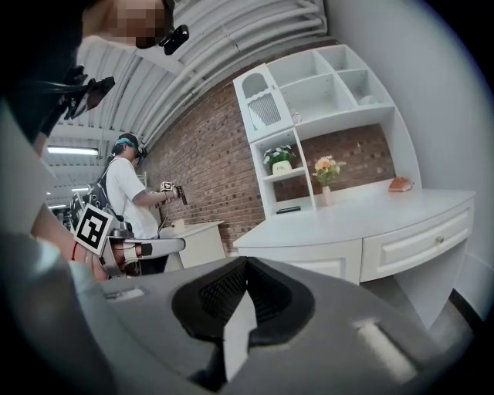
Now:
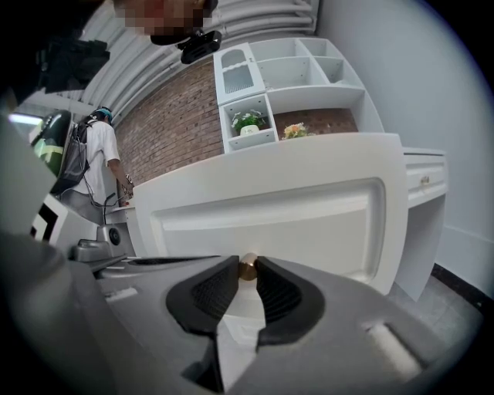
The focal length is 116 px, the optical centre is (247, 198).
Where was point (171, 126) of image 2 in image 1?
[204, 153]
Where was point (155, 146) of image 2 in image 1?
[192, 171]
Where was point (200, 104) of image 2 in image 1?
[228, 131]
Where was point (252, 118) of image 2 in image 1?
[283, 154]
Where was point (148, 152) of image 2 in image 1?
[185, 176]
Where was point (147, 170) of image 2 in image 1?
[187, 192]
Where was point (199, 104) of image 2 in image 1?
[227, 131]
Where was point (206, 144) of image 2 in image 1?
[239, 171]
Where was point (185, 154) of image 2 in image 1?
[221, 180]
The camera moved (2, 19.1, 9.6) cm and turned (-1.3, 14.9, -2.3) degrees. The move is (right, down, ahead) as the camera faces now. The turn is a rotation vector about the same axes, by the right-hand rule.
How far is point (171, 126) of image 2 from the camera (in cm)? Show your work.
Same point in image 1: (204, 153)
Lens distortion: too large to triangulate
Estimated depth ≈ 103.8 cm
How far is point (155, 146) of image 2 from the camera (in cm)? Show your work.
Same point in image 1: (192, 171)
Lens distortion: too large to triangulate
Estimated depth ≈ 110.5 cm
